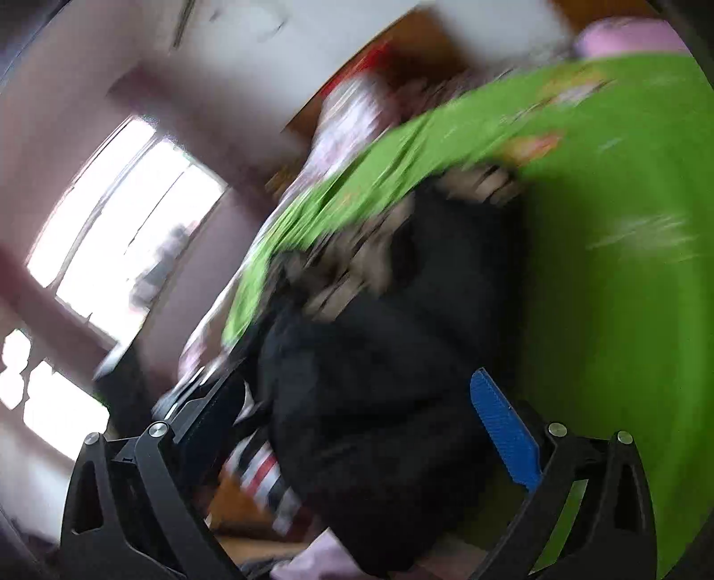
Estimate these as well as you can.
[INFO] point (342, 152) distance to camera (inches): 50.3
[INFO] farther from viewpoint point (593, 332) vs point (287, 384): point (287, 384)
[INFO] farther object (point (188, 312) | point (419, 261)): point (188, 312)
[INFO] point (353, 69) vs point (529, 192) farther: point (353, 69)
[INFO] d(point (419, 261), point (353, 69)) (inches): 64.5
